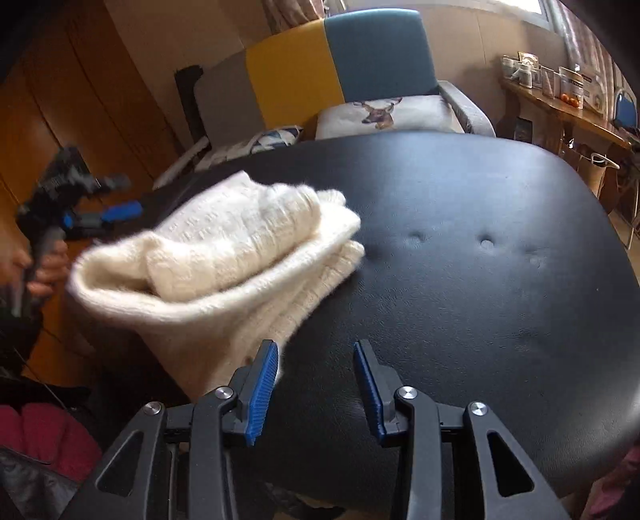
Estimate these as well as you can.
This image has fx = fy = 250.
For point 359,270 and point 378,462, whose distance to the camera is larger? I think point 359,270.
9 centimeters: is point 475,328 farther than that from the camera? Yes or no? Yes.
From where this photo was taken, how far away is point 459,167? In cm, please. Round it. About 32 centimeters.
